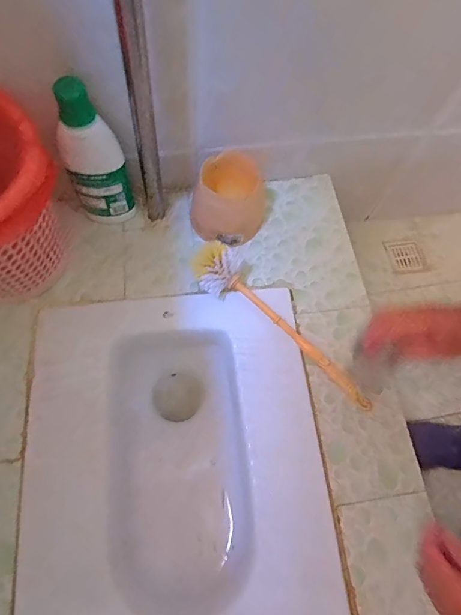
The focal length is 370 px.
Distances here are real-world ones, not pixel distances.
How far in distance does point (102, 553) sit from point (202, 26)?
0.71m

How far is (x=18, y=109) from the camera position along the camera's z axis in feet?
1.48

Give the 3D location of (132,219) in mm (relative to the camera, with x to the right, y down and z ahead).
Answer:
(-181, -163, 676)

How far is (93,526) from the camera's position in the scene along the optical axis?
0.53 metres

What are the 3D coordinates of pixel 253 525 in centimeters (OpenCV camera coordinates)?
(3.3, 30.9, 51.8)

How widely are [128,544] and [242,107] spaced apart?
0.67 meters

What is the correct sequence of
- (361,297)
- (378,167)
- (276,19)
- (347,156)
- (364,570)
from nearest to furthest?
(276,19) → (364,570) → (361,297) → (347,156) → (378,167)

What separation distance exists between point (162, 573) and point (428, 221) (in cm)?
95.1

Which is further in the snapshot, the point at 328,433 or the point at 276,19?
the point at 328,433

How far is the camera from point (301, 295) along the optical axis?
643 millimetres

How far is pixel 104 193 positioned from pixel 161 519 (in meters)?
0.54

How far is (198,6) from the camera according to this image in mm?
429

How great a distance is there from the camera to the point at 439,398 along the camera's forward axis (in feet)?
2.61

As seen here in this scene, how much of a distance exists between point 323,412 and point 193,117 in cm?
50.2

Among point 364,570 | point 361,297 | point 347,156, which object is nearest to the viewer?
point 364,570

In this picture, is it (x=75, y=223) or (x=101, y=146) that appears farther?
(x=75, y=223)

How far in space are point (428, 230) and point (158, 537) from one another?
0.90 meters

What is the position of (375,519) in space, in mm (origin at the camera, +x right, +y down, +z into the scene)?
(205, 300, 517)

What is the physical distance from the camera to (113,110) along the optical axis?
516mm

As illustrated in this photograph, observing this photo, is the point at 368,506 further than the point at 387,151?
No

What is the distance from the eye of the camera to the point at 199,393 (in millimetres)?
759

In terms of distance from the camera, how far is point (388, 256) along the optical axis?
35.85 inches

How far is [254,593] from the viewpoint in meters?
0.48
